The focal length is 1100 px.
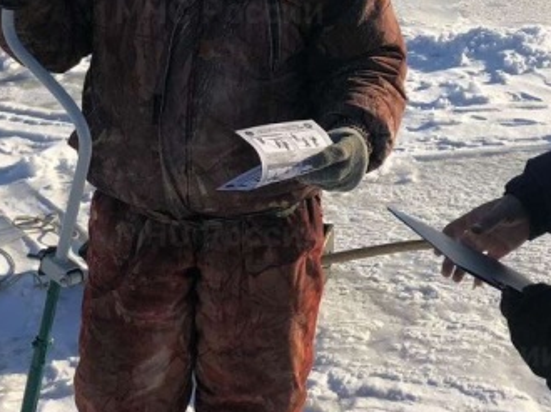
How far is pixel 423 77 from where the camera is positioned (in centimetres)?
610

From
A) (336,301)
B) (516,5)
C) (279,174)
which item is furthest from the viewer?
(516,5)

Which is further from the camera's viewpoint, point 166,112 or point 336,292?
point 336,292

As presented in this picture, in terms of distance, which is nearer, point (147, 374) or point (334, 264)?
point (147, 374)

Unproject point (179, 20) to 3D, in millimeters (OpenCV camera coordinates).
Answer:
(-196, -378, 2224)

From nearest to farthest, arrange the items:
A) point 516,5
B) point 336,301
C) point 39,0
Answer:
point 39,0 < point 336,301 < point 516,5

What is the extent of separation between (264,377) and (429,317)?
137 cm

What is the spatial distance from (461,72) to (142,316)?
412 centimetres

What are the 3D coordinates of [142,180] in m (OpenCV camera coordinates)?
(-0.28, -0.05, 2.32)

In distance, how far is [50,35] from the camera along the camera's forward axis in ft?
7.65

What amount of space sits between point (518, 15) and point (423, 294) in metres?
4.20

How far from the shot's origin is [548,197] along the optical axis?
2.02 meters

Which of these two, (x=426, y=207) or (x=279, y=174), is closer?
(x=279, y=174)

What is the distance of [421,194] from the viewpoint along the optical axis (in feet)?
15.1

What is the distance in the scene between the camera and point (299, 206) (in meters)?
2.44

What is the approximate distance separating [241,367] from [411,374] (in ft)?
3.48

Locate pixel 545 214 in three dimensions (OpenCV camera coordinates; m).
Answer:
(0.49, 0.01, 2.03)

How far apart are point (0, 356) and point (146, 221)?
1319 mm

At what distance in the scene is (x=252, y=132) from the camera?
1878mm

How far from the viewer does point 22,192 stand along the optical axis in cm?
463

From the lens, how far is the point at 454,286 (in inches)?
153

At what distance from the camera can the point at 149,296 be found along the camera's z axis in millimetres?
2381

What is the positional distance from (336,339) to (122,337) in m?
1.30
